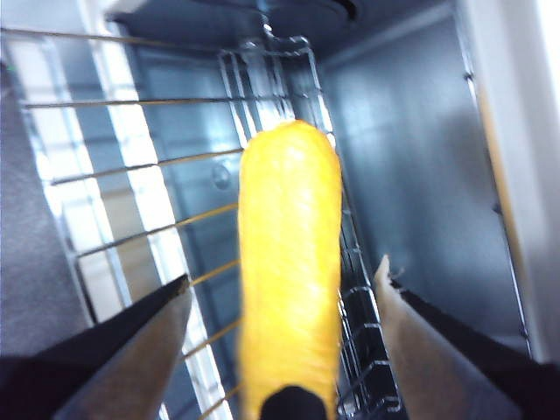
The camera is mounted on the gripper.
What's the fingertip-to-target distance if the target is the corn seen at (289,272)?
That's about 1.9 cm.
